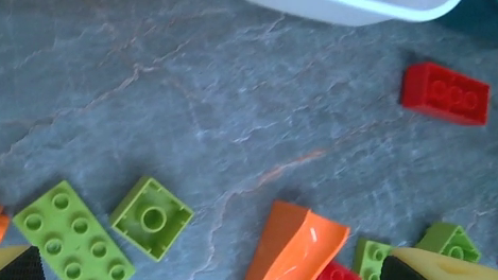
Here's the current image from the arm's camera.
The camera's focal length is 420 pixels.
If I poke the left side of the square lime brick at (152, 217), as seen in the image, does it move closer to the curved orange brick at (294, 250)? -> Yes
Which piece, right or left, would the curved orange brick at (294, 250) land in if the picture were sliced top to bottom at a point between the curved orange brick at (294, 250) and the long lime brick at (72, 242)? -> Right
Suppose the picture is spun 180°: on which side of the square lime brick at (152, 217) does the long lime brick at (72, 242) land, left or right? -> Right
